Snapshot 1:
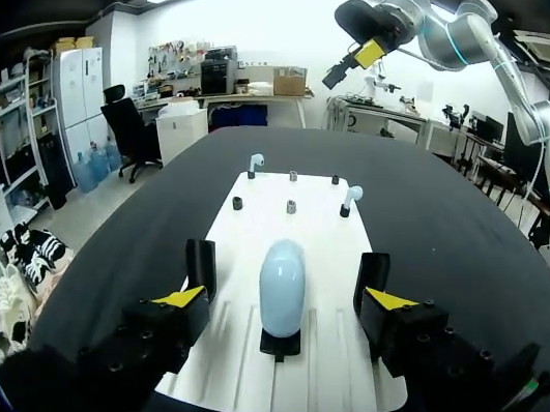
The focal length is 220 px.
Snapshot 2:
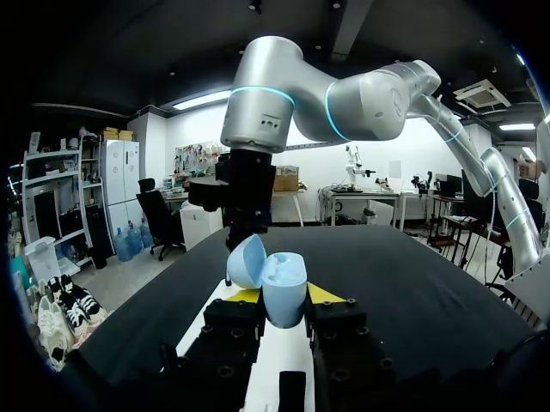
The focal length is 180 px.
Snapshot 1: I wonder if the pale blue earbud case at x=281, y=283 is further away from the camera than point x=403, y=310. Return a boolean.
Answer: True
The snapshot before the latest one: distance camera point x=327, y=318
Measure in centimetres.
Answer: 13.3 cm.
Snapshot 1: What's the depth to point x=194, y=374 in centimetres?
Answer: 9.6 cm.
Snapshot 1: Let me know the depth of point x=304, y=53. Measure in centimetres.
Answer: 237.5 cm.
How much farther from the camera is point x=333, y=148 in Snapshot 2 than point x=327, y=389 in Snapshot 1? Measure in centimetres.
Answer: 275.4 cm.
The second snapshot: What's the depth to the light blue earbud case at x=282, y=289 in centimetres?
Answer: 9.5 cm.
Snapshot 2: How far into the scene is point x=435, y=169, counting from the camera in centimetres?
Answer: 265.2 cm.
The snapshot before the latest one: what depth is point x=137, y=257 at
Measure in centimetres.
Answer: 18.6 cm.
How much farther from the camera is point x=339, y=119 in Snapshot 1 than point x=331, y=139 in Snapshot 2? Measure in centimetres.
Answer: 203.5 cm.
